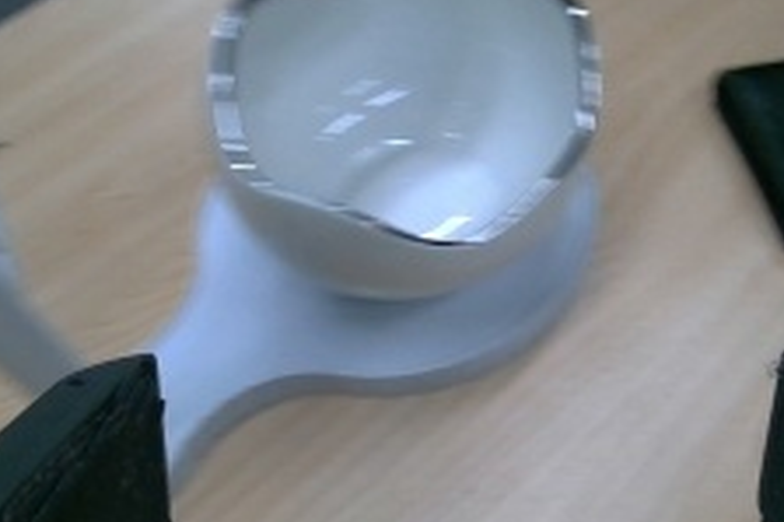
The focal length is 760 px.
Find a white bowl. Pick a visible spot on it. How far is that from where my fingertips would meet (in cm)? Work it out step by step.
Where the fingertips would meet: pixel (446, 401), depth: about 11.4 cm
White bowl: pixel (404, 50), depth: about 29.7 cm
Ahead = object depth - fingertip depth = 29.7 - 11.4 = 18.3 cm
Right of the fingertips: about -0.1 cm
Down from the fingertips: about -12.5 cm
Straight-line distance = sqrt(ahead^2 + right^2 + down^2) = sqrt(18.3^2 + (-0.1)^2 + (-12.5)^2) = 22.2 cm
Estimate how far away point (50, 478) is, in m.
0.071
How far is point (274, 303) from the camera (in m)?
0.303
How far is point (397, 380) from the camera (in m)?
0.280
